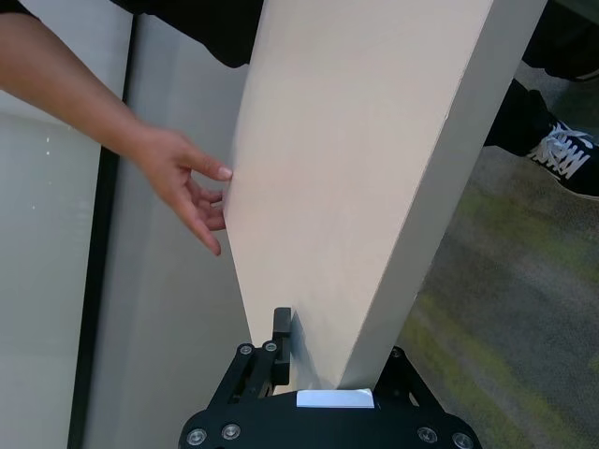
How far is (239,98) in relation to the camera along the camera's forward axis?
1.23m

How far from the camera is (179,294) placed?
1.41 metres

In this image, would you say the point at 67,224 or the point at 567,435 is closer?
the point at 567,435

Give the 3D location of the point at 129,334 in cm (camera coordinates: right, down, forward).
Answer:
(-63.5, 40.7, 139.9)

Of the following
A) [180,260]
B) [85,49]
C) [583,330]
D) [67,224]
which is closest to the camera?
[583,330]

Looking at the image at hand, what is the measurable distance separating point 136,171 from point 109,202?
0.442 feet

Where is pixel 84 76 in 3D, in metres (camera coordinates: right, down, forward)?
(-0.250, -0.181, 0.432)

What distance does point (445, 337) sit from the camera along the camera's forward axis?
1.06 meters

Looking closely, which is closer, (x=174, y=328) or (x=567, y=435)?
(x=567, y=435)

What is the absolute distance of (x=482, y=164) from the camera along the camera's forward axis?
102.8 centimetres

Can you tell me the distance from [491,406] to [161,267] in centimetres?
111.6

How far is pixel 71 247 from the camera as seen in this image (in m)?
1.22

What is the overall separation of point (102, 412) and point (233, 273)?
795 mm

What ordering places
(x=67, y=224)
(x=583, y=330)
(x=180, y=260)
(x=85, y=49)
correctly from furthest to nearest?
(x=180, y=260), (x=67, y=224), (x=85, y=49), (x=583, y=330)

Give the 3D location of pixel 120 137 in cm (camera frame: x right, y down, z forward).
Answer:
(-21.1, -10.9, 44.0)

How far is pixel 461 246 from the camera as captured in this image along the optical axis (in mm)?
1053

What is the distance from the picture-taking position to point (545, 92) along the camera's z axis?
889mm

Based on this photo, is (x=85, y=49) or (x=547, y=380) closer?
(x=547, y=380)

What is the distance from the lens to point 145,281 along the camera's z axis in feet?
4.41

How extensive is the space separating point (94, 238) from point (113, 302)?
10.39 inches

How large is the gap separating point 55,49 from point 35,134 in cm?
81.6

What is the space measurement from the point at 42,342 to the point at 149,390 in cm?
45.6

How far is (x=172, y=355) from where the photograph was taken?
1498mm
